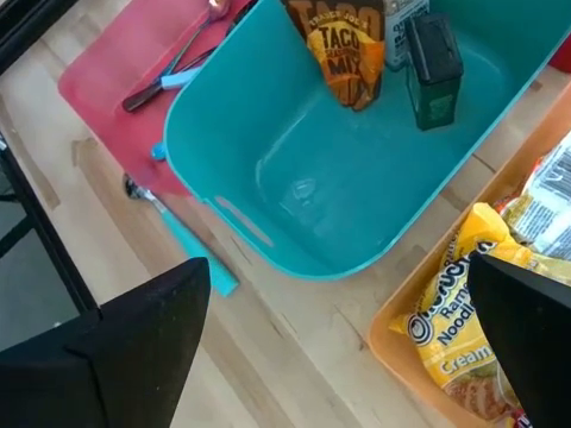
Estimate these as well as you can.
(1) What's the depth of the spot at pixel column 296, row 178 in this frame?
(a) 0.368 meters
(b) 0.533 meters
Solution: a
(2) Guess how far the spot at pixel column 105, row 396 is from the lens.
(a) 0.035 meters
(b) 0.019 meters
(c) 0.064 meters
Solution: c
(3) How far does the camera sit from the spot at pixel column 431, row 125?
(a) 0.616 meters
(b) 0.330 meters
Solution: b
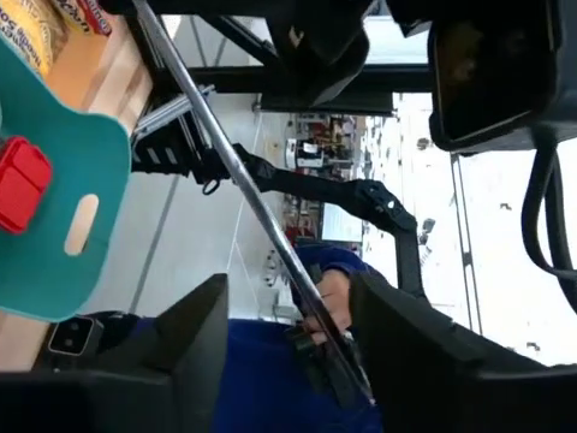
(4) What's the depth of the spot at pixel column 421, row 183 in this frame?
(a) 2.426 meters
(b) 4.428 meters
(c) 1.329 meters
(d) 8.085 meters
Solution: b
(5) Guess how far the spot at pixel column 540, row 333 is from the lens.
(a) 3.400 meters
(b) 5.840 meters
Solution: a
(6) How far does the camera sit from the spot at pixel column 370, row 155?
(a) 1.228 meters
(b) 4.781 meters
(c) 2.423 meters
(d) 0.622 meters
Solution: b
